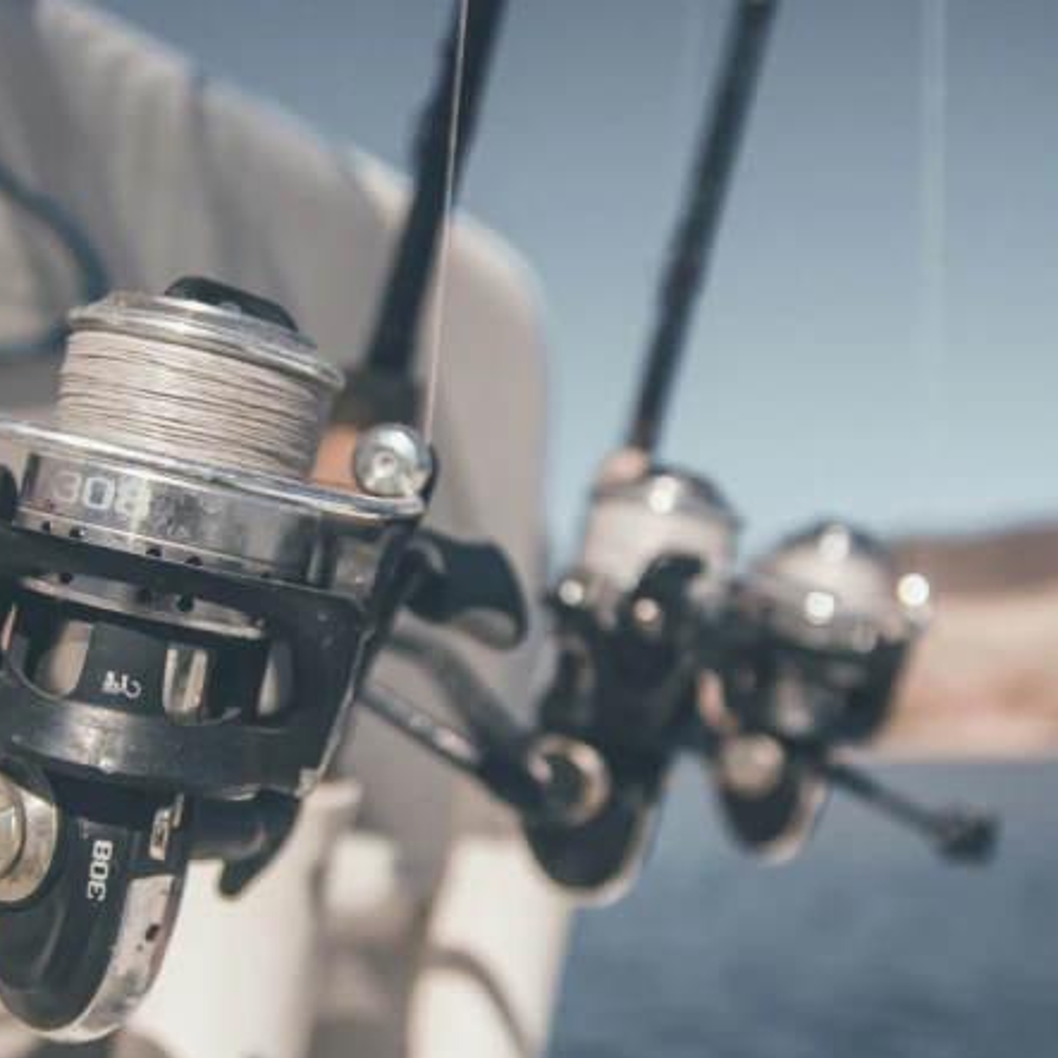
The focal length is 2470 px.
**Question:** When you look at this photo, can you tell me which of the two, the reel handle at (x=923, y=820) or the fishing line on spool at (x=189, y=404), is positioned farther away from the camera that took it?
**Answer:** That's the reel handle.

**Question:** What's the physical length of the fishing line on spool at (x=189, y=404)?
**Answer:** around 42 mm

**Question:** So how far is the fishing line on spool at (x=189, y=404) from the reel handle at (x=923, y=820)?
**Answer:** approx 337 mm

